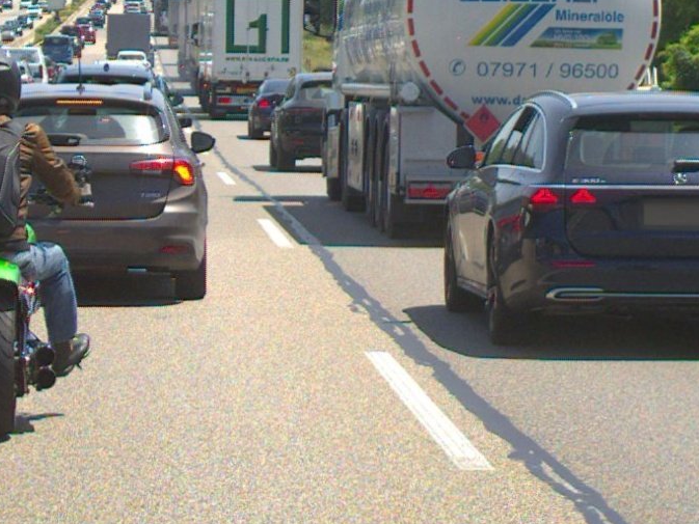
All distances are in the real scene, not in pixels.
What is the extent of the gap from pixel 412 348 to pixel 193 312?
11.5 ft

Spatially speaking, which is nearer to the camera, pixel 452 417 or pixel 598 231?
pixel 452 417

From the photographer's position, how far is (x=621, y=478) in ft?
46.1

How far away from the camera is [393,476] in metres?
13.8

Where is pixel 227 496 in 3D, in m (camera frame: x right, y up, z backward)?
(-0.44, -0.85, -13.05)

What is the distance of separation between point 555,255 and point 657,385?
5.63 feet

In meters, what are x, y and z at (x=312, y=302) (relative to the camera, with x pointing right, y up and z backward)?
(-0.25, -0.28, -24.30)

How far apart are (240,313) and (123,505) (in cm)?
1052

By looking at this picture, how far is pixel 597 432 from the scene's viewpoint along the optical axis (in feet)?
51.6

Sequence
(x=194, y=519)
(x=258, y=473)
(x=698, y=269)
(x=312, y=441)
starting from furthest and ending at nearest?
(x=698, y=269)
(x=312, y=441)
(x=258, y=473)
(x=194, y=519)

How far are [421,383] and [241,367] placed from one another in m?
1.33

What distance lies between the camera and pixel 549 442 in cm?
1537

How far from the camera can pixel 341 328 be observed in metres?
21.8

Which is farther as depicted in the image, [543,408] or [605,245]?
[605,245]

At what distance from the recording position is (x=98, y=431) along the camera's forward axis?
50.6 feet

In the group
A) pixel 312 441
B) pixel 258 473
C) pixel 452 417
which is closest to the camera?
pixel 258 473

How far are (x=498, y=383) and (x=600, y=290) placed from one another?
175cm

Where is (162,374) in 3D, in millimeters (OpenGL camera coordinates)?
(-968, -577, -18433)

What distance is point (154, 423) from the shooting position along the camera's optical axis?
15.8 metres

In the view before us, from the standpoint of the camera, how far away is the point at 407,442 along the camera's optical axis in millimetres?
15182

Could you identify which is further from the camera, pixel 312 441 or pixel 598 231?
pixel 598 231

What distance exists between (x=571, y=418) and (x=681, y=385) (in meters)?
1.90

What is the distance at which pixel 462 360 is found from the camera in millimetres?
19451
